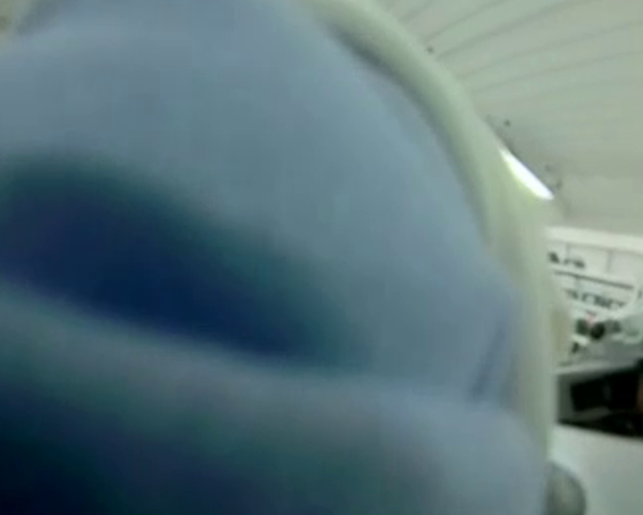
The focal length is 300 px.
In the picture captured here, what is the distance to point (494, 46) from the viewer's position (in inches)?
66.15

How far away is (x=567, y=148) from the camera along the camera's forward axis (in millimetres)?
2353

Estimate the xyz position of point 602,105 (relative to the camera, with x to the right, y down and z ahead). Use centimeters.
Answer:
(217.3, -121.3, 159.1)

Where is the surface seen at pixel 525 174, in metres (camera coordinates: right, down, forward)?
(2.156, -0.894, 2.678)

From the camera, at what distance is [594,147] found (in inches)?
81.70

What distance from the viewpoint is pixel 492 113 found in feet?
8.068

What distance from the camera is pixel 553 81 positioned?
66.55 inches

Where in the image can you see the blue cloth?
(172, 344)

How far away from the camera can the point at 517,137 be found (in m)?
2.630

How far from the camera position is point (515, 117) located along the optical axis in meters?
2.336

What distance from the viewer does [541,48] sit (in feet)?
4.836
